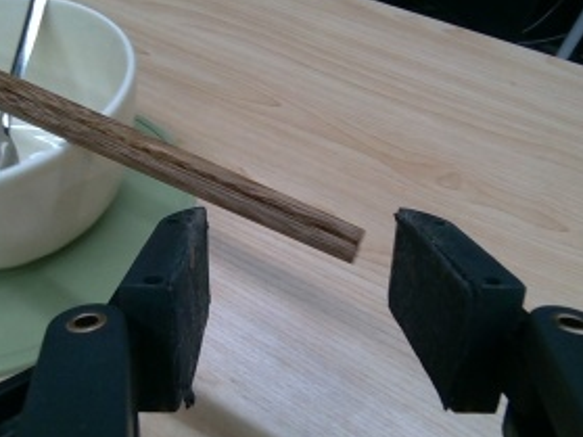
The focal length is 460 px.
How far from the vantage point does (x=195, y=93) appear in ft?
0.878

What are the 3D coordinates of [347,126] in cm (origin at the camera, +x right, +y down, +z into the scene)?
(3.1, -5.2, 26.0)

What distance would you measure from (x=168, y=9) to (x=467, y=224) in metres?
0.262

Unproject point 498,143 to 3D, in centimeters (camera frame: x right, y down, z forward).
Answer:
(11.6, -4.2, 26.4)

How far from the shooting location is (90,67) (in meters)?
0.187

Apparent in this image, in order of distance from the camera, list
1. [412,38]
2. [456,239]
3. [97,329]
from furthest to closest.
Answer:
[412,38], [456,239], [97,329]

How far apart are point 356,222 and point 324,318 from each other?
0.054 metres

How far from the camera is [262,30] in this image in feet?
1.068

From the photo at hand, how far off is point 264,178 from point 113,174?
84 millimetres

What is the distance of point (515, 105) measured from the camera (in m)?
0.292

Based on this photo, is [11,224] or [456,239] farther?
[11,224]

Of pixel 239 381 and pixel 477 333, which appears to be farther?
pixel 239 381

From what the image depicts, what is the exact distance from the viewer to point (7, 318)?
157 millimetres

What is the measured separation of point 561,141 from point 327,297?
0.184 metres

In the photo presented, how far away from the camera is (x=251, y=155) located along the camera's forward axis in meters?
0.236

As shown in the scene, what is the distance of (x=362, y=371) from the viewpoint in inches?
6.48

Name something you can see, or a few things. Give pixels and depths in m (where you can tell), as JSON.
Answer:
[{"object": "chopsticks", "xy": [283, 216]}, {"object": "bowl", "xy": [11, 189], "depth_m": 0.120}]

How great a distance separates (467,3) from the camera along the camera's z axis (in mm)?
1470
